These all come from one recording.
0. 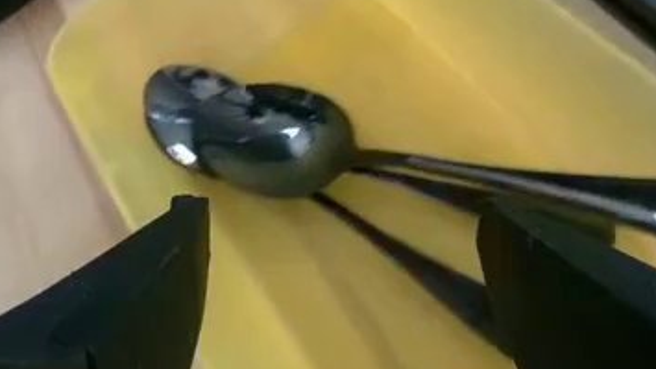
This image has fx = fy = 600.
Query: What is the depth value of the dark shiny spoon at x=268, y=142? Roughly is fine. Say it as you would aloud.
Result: twenty centimetres
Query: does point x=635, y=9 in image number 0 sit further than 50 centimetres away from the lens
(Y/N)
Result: N
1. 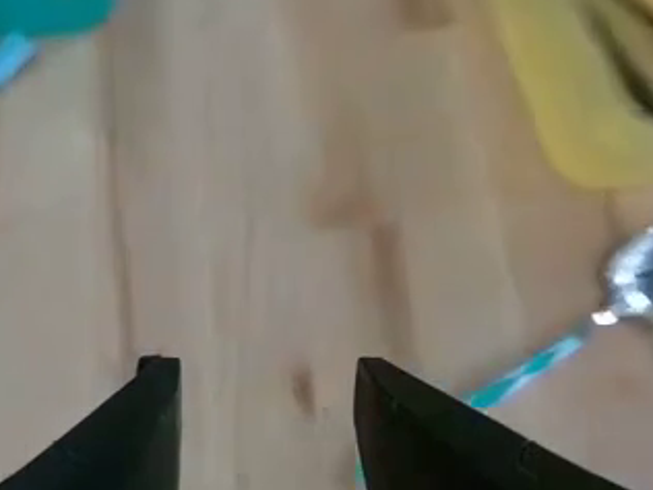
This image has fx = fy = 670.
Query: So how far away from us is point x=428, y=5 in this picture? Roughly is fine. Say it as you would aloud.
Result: thirty-four centimetres
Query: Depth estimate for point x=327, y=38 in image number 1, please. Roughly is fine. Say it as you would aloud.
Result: thirty-three centimetres
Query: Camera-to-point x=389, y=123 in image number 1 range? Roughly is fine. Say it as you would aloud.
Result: thirty-one centimetres
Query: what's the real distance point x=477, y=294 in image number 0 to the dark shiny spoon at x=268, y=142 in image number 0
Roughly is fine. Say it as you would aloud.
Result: eight centimetres
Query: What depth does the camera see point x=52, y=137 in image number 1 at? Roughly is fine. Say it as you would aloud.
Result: thirty centimetres
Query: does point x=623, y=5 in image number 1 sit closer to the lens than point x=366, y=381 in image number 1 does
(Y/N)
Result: N
